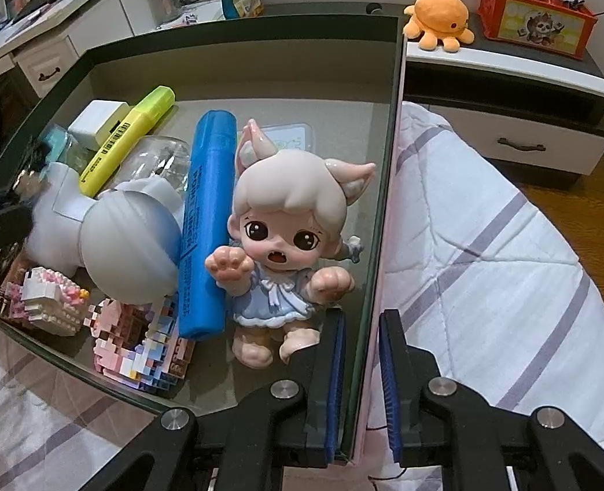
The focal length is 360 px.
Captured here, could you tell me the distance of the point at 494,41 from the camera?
75.8 centimetres

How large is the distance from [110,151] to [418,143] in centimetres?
20.8

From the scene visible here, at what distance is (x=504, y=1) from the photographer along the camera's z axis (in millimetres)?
659

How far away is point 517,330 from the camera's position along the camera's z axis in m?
0.134

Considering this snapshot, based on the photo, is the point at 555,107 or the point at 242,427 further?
the point at 555,107

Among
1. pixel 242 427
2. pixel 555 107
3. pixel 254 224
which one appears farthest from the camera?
pixel 555 107

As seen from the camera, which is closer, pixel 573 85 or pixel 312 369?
pixel 312 369

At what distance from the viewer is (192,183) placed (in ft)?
0.451

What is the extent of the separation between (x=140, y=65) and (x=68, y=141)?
9.2 centimetres

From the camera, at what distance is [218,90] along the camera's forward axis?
0.812 feet

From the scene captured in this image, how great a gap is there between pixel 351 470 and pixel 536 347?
0.095 metres

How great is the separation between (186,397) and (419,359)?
0.350 feet

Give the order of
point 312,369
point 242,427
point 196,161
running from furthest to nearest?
point 196,161, point 312,369, point 242,427

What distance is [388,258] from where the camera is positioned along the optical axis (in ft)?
0.537

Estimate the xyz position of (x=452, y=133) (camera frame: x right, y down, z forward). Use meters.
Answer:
(0.092, -0.070, 0.199)

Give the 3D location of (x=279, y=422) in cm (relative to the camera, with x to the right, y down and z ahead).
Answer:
(-0.6, 3.9, 7.3)

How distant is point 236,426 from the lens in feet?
0.223

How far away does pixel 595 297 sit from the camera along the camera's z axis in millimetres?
134

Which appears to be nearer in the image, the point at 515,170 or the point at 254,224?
the point at 254,224

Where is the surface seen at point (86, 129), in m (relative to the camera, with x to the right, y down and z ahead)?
(-0.168, -0.084, 0.227)

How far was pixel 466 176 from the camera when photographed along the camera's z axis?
17.9 centimetres

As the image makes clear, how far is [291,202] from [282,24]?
170 mm
